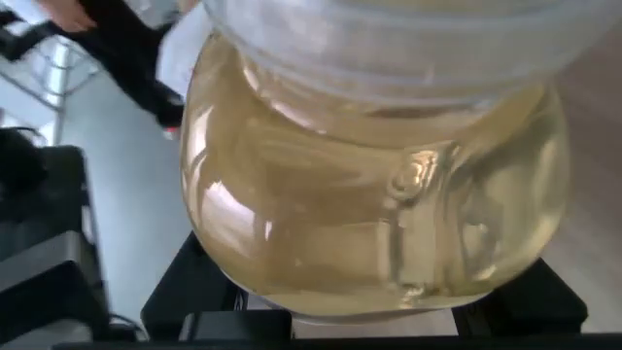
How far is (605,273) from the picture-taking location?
0.790 ft

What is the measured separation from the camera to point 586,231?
260 mm

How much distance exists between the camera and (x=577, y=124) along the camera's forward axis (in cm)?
30.9

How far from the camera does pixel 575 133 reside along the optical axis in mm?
305

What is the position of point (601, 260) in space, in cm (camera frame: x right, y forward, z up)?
(22.6, 24.6, -6.6)

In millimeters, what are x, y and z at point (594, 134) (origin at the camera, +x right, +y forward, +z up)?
(269, 299, 39)

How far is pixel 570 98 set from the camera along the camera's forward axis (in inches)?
12.89

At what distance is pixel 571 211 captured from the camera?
271mm

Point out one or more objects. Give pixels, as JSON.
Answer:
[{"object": "bottle", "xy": [374, 209]}]

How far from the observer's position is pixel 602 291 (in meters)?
0.236

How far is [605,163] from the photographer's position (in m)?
0.281
